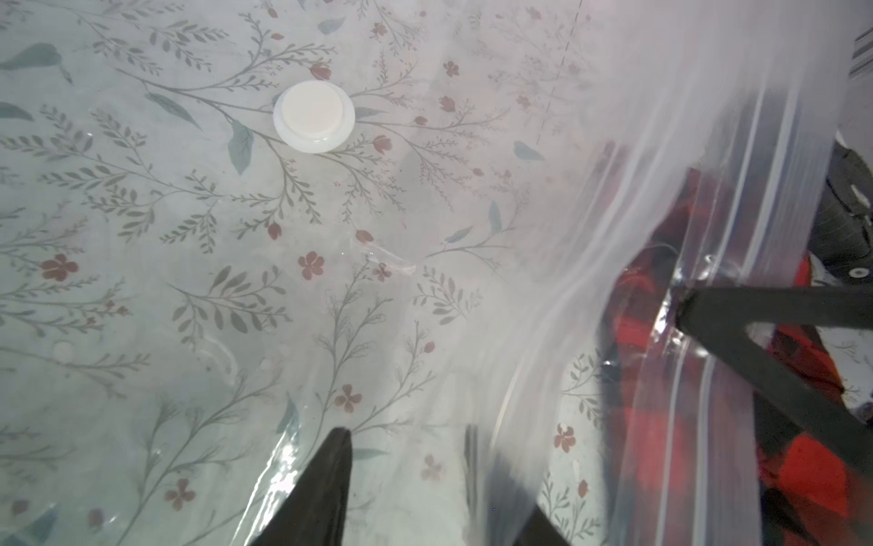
**Question:** What is the depth value of the valve at pixel column 313, row 116?
**Answer:** approximately 22.0 centimeters

**Question:** Estimate how far the valve at pixel column 313, row 116 sits to the left or right of the gripper tips.
**Answer:** left by 7.3 centimeters

**Question:** To get the valve at pixel column 313, row 116 straight ahead of the gripper, up or down in its camera view?
**Answer:** up

